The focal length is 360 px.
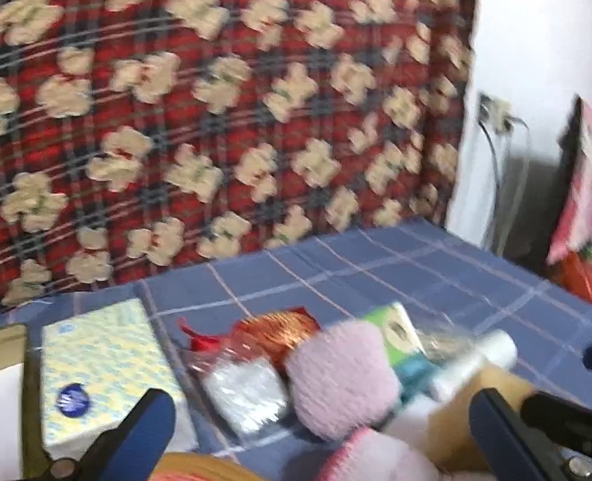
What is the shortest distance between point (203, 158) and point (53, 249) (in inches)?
8.41

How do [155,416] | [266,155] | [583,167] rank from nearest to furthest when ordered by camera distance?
[155,416]
[266,155]
[583,167]

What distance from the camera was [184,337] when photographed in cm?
31.5

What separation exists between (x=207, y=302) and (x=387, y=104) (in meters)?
0.43

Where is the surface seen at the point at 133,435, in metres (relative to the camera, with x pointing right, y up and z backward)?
(-0.045, -0.050, -0.077)

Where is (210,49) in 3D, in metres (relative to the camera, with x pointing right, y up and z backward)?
(-0.103, 0.230, -0.371)

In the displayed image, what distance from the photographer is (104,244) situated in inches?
15.27

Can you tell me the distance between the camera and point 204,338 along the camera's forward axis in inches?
10.55

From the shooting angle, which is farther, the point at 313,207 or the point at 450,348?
the point at 313,207

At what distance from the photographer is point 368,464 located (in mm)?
148

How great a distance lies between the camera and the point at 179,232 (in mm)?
447

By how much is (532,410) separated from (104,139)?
426 millimetres

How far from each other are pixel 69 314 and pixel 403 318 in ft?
1.12

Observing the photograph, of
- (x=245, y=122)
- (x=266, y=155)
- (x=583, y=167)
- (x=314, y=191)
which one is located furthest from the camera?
(x=583, y=167)

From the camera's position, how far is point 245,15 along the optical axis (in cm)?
37.6

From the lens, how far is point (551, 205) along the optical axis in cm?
75.7

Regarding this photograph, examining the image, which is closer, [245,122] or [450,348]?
[450,348]

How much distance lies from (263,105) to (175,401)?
0.38m

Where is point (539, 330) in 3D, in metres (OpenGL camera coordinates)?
(0.290, -0.099, -0.341)

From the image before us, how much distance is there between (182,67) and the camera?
361 millimetres

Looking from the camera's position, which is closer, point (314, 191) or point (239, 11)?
point (239, 11)

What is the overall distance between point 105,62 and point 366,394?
39.4cm

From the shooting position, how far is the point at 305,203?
542mm
